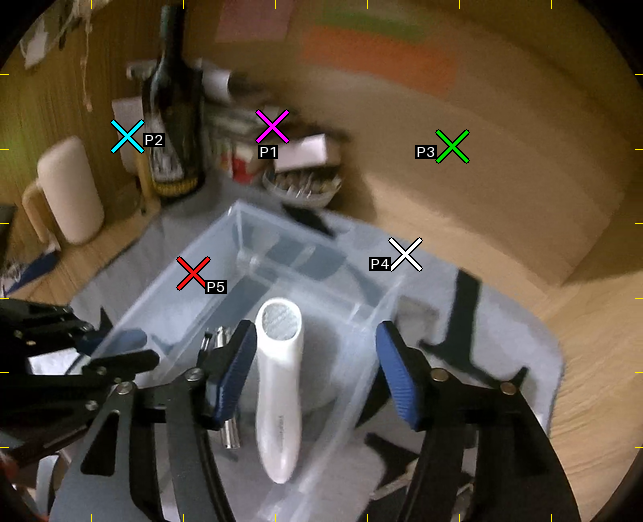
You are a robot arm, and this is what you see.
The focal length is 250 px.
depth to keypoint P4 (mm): 309
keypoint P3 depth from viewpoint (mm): 257
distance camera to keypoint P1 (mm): 280
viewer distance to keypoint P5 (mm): 192
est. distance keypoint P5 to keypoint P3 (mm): 328
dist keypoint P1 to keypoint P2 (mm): 260
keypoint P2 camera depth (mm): 283
